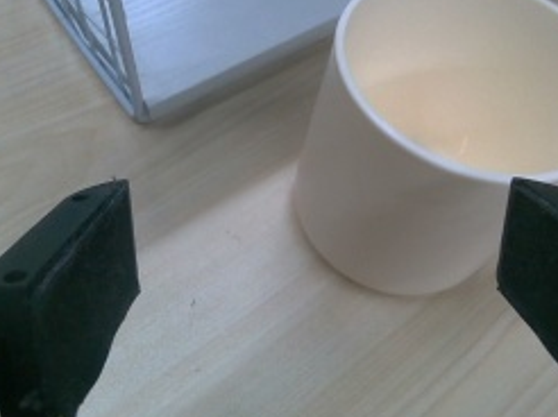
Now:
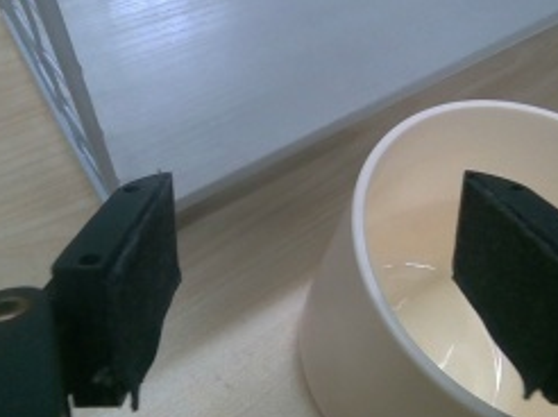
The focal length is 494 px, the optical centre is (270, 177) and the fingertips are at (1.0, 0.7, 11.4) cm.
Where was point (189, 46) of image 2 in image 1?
out of view
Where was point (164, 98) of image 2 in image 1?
[164, 10]
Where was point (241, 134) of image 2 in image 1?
[234, 37]
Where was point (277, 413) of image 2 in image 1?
[279, 255]
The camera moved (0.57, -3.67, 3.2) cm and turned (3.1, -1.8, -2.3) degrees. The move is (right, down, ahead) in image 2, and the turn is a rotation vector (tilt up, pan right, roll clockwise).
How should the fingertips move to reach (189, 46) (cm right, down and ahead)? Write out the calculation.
Match in image 1: out of view, so can't triangulate
Depth ≈ 23.8 cm
Right of the camera = (x − centre x) × depth / focal length = (189 − 270) × 23.8 / 494 = -3.9 cm
Down from the camera = (y − centre y) × depth / focal length = (46 − 177) × 23.8 / 494 = -6.3 cm
From the fingertips = (right, down, depth) − fingertips = (-3.9, -6.3, 23.8) − (1.0, 0.7, 11.4) = (-4.9, -7.0, 12.4) cm
If I closed now, would that point be between the fingertips? no
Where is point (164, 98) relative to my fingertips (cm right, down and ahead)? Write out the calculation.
Match in image 1: (164, 10)
Lens distortion: small
With the camera's turn undone = (164, 10) rotated by (-3.1, 1.8, 2.3) degrees = (188, 36)
Parallax in y = 36 − 98 = -62 px
Pixels from centre = 36 − 177 = -141 px
Depth = (focal length × move down − pixels from centre × move ahead) / parallax = (494 × (-3.67) − (-141) × 3.2) / (-62) = (-1812.98 − (-451.2)) / (-62) = -1361.78 / (-62) = 22.0 cm
Right of the camera = (x − centre x) × depth / focal length = (164 − 270) × 22.0 / 494 = -4.7 cm
Down from the camera = (y − centre y) × depth / focal length = (98 − 177) × 22.0 / 494 = -3.5 cm
From the fingertips = (right, down, depth) − fingertips = (-4.7, -3.5, 22.0) − (1.0, 0.7, 11.4) = (-5.7, -4.2, 10.6) cm
If I closed now, would that point be between the fingertips? no
